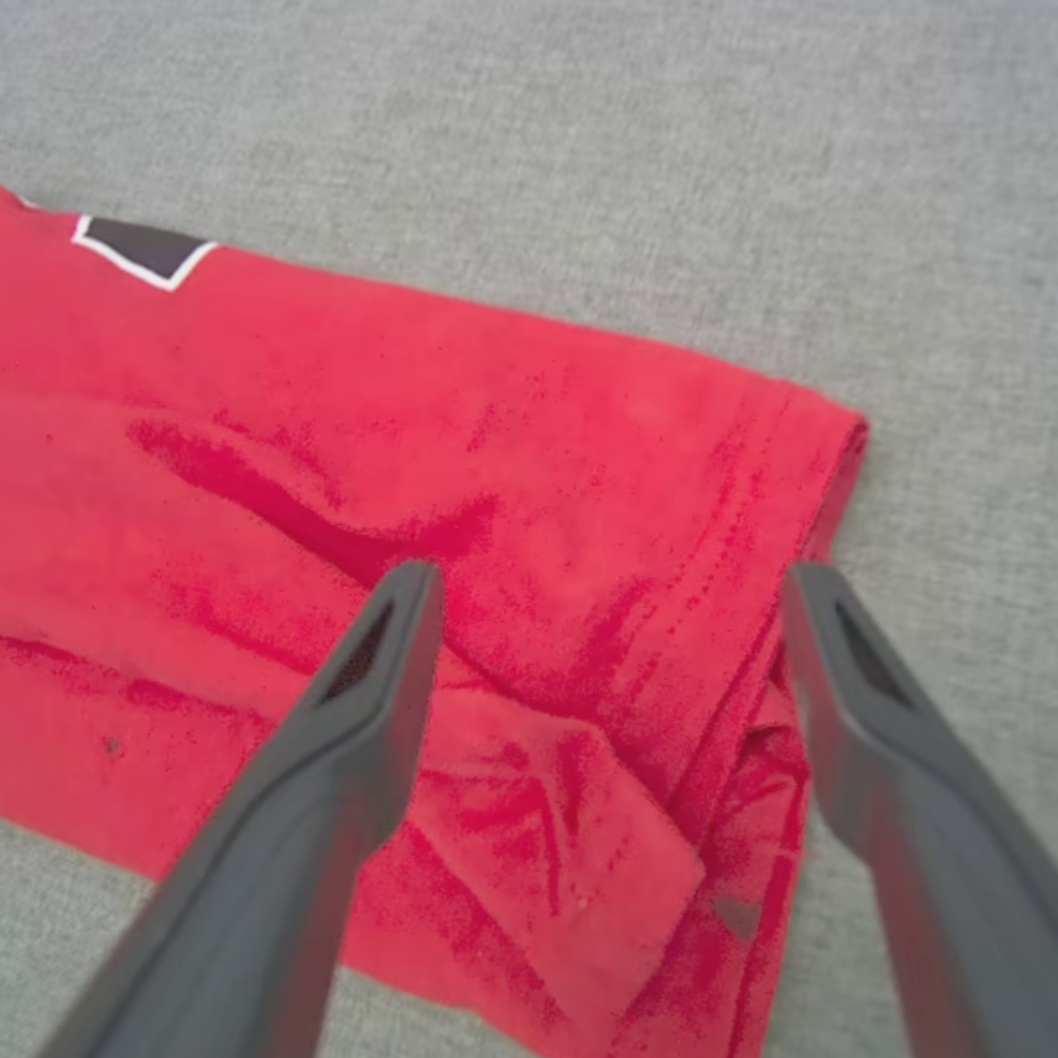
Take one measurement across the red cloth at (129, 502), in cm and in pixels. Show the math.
Real size ≈ 12.4 cm
Opposite edges: (39, 829), (200, 246)
Apparent size = √((200 − 39)² + (829 − 246)²) = 605 px
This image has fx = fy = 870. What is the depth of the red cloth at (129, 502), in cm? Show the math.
Depth = focal length × real size ÷ apparent size = 870 × 12.4 ÷ 605 = 17.8 cm
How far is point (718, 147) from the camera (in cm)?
19.5
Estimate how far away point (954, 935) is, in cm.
6.5
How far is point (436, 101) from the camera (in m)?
0.21
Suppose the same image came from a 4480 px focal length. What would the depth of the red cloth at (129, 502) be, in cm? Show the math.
Depth = focal length × real size ÷ apparent size = 4480 × 12.4 ÷ 605 = 91.8 cm
